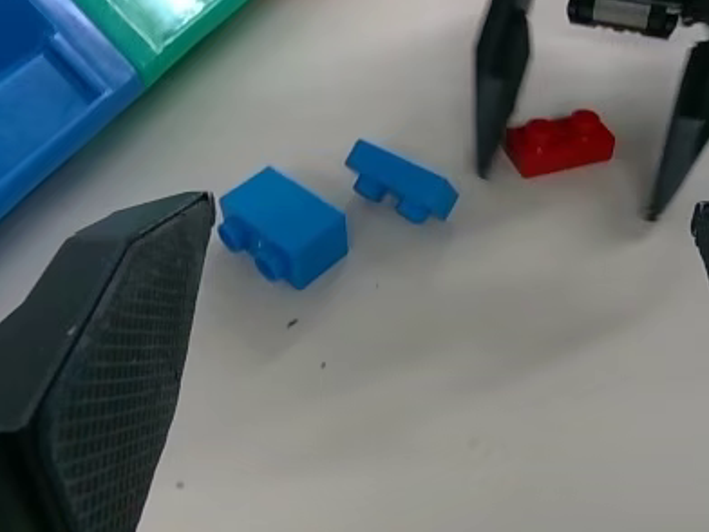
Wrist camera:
<question>Can the hand, opened 1 centimeter, get around the blue block at column 293, row 236?</question>
<answer>No</answer>
<question>Figure out the length of the small red plastic brick at column 543, row 147. (Unit: centimetres)</question>
<answer>3.2</answer>
<question>Teleop here, how wide is the small red plastic brick at column 543, row 147 so I can set the jaws (centimetres)?</question>
<answer>1.5</answer>
<question>If you measured the blue block at column 293, row 236 with a tape, what would you get along its longest side (centimetres)?</question>
<answer>3.4</answer>
<question>How far off is the blue block at column 293, row 236 from whoever took this picture (centimetres)?</question>
<answer>18.7</answer>
<question>Say how far the blue brick at column 424, row 192 is from the blue block at column 293, row 236. (Unit: centimetres)</question>
<answer>3.9</answer>
